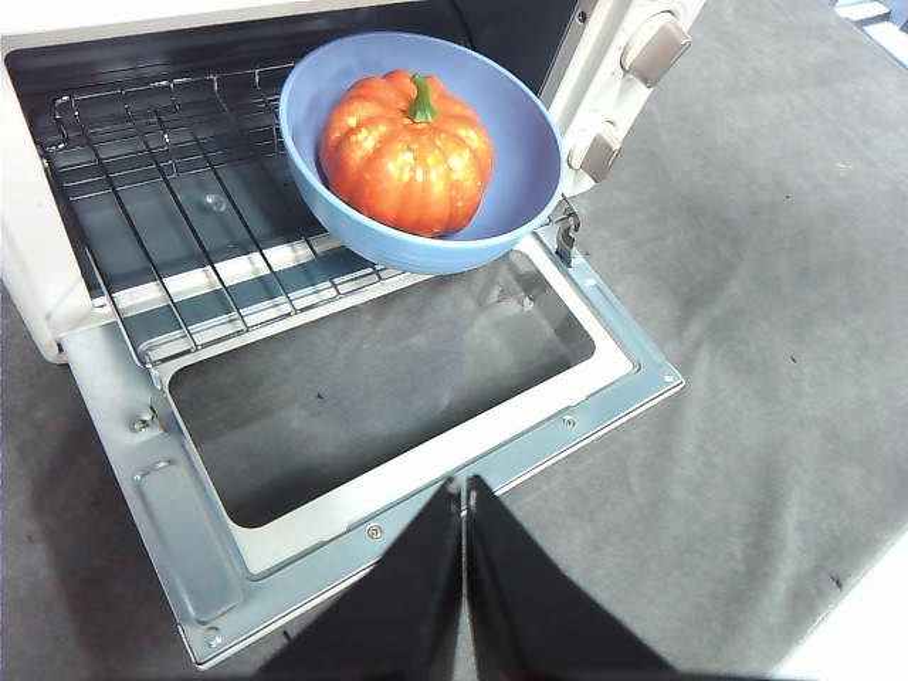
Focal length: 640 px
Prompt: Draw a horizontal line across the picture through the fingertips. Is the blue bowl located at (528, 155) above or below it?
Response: Above

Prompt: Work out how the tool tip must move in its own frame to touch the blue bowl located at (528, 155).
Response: Right: 3.5 cm, up: 4.4 cm, forward: 24.7 cm

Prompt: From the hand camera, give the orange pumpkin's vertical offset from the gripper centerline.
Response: Up: 4.9 cm

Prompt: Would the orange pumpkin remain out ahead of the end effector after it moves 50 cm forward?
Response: No

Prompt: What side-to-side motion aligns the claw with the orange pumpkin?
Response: Left: 2.6 cm

